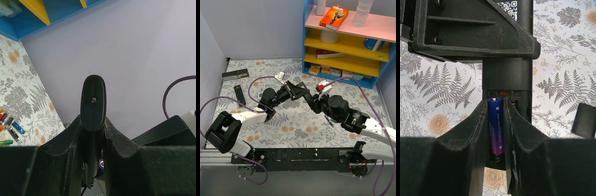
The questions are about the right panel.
What about the blue-purple battery near [496, 129], within 0.9 centimetres of the jaw tips? Return a boolean. false
